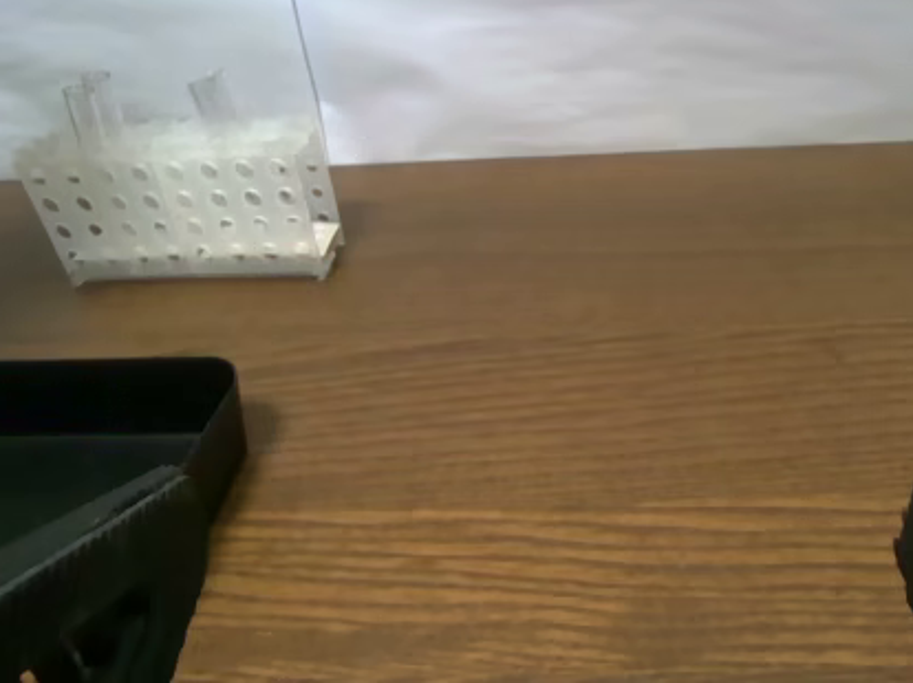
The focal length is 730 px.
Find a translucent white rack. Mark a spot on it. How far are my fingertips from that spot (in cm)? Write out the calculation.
Where the fingertips would meet: at (552, 515), depth ≈ 9.9 cm
Translucent white rack: at (192, 197), depth ≈ 45.2 cm
Forward = object depth - fingertip depth = 45.2 - 9.9 = 35.3 cm
Right of the fingertips ≈ -22.4 cm
Down from the fingertips ≈ -9.1 cm
Total distance = sqrt(forward^2 + right^2 + down^2) = sqrt(35.3^2 + (-22.4)^2 + (-9.1)^2) = 42.8 cm
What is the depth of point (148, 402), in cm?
34.3
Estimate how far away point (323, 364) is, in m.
0.398
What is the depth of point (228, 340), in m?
0.424
